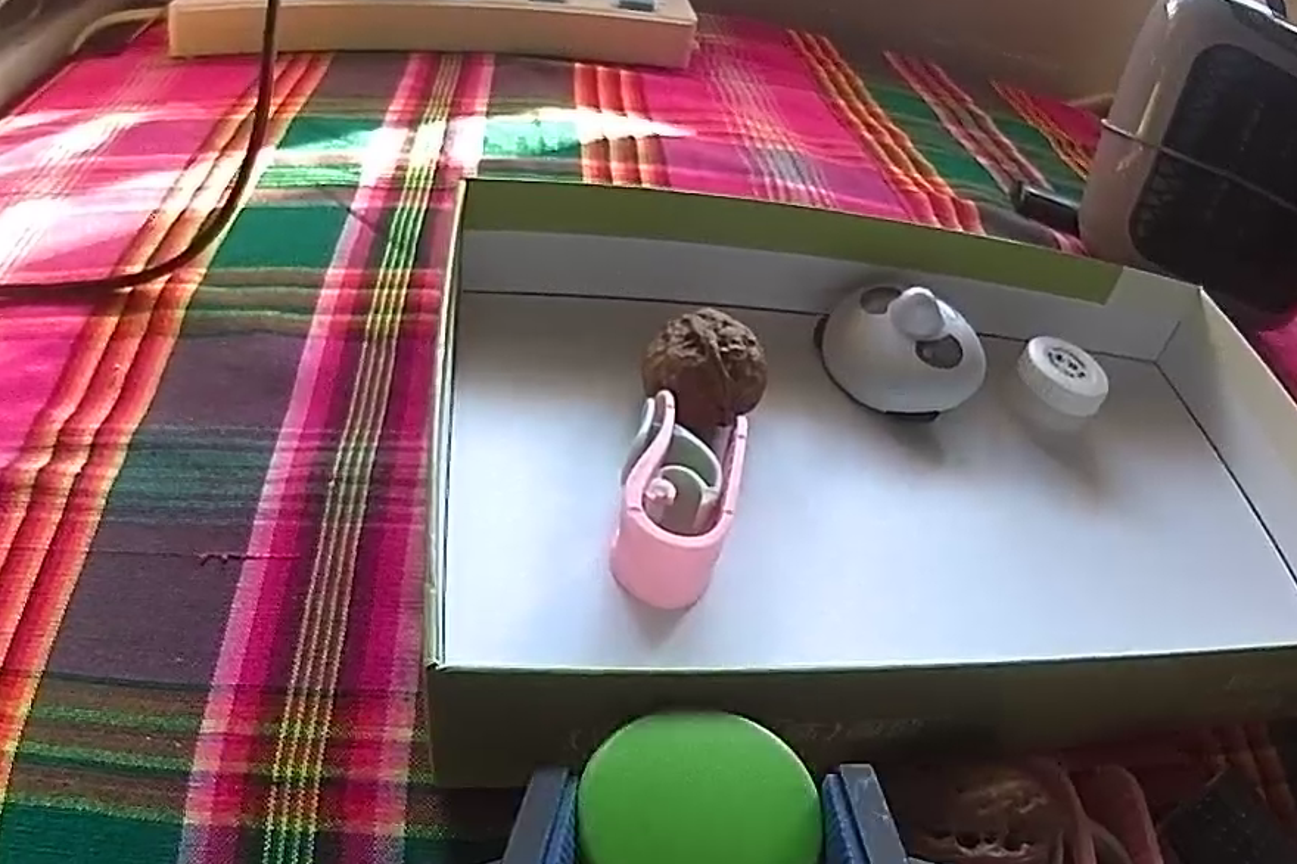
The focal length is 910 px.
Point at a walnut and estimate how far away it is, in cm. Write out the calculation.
Position in the image: (702, 354)
Endpoints: (662, 326), (751, 410)
Apparent size = √((751 - 662)² + (410 - 326)²) = 122 px
Physical size ≈ 2.8 cm
Depth = focal length · physical size / apparent size = 910 · 2.8 / 122 = 20.9 cm
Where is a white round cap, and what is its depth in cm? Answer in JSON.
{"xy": [1063, 373], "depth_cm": 23.6}
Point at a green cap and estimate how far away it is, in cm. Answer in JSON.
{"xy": [694, 807], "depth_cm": 11.4}
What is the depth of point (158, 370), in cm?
19.4
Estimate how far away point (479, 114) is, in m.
0.316
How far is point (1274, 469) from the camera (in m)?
0.239
